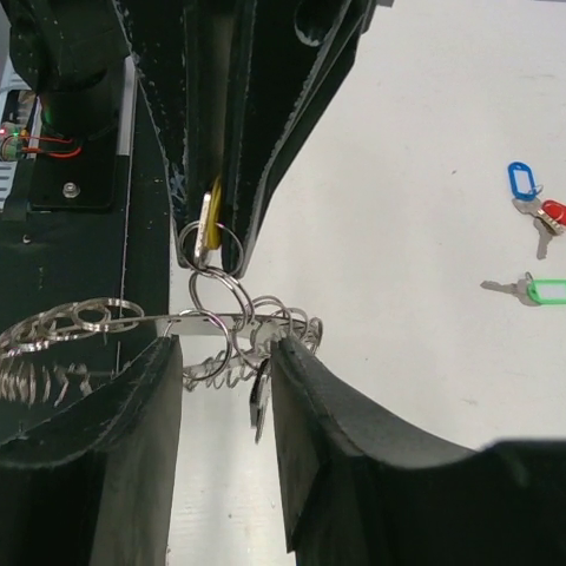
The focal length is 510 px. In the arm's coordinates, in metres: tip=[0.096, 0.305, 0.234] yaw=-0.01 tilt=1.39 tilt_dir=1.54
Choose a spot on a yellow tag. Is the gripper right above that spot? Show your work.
Yellow tag: pixel (217, 185)
Where the gripper would land: (202, 473)
Offset right in the picture ≈ -0.004 m
Offset up in the picture ≈ 0.031 m
Picture right, in the arm's axes = (cos(yaw), sin(yaw)) = (cos(-0.01), sin(-0.01)) = (1.000, -0.010)
Picture up, in the arm's axes = (-sin(yaw), cos(yaw)) = (0.010, 1.000)
Move = offset right × picture right + offset up × picture up = -0.004 × (1.000, -0.010) + 0.031 × (0.010, 1.000) = (-0.004, 0.031) m
Goal = tip + move = (0.096, 0.305) + (-0.004, 0.031) = (0.092, 0.336) m
Distance to move = √((-0.004)² + 0.031²) = 0.031 m
Lined up (within 0.02 m)? 0.031 ≥ 0.02, so no
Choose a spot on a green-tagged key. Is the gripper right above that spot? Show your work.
Green-tagged key: pixel (551, 291)
Where the gripper would land: (202, 473)
Offset right in the picture ≈ 0.298 m
Offset up in the picture ≈ 0.150 m
Picture right, in the arm's axes = (cos(yaw), sin(yaw)) = (cos(-0.01), sin(-0.01)) = (1.000, -0.010)
Picture up, in the arm's axes = (-sin(yaw), cos(yaw)) = (0.010, 1.000)
Move = offset right × picture right + offset up × picture up = 0.298 × (1.000, -0.010) + 0.150 × (0.010, 1.000) = (0.299, 0.147) m
Goal = tip + move = (0.096, 0.305) + (0.299, 0.147) = (0.395, 0.452) m
Distance to move = √(0.299² + 0.147²) = 0.333 m
Lined up (within 0.02 m)? 0.333 ≥ 0.02, so no
